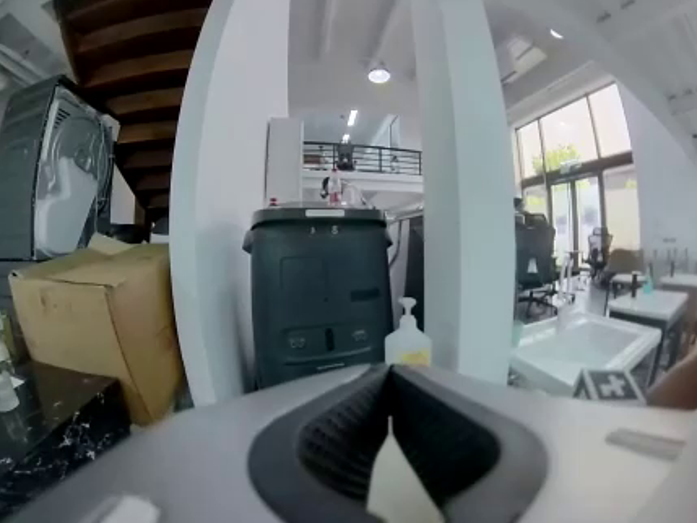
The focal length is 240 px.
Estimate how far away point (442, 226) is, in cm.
75.6
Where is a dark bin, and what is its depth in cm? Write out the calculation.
Pixel: (319, 293)
Endpoints: (250, 297), (391, 286)
Size in pixels = √((391 - 250)² + (297 - 286)²) = 141 px
Real size ≈ 54.8 cm
Depth = focal length · real size / size in pixels = 240 · 54.8 / 141 = 93.3 cm
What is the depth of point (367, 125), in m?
6.04
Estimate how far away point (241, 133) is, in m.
1.08
